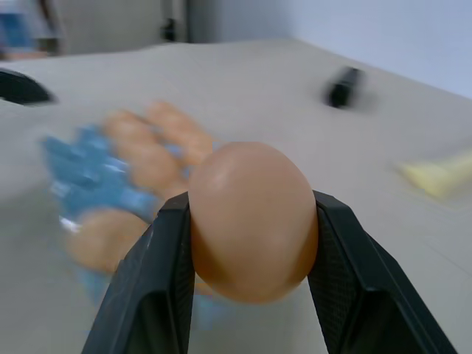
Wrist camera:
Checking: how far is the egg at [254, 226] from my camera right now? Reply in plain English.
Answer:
It's roughly 7.2 cm from the lens.
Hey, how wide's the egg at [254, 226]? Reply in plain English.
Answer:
About 3.4 cm across.
